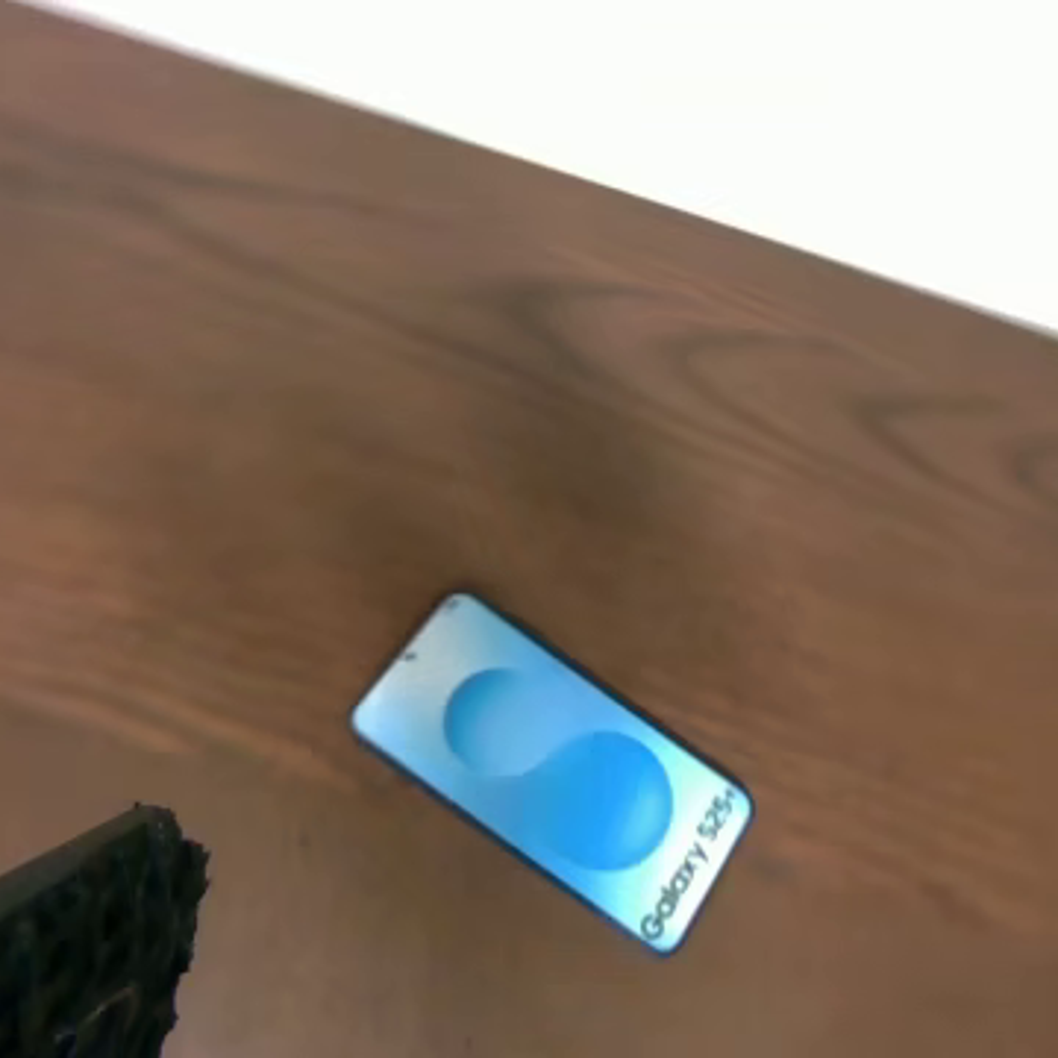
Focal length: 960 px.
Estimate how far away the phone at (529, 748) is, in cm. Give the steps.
Actual size: about 15.6 cm
Edge pixels: (399, 656), (713, 879)
Size in the image = sqrt((713 - 399)^2 + (879 - 656)^2) = 385 px
Distance = focal length * actual size / size in the image = 960 * 15.6 / 385 = 38.9 cm
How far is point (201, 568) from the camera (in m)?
0.387
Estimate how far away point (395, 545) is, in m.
0.414
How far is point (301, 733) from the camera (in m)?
0.371
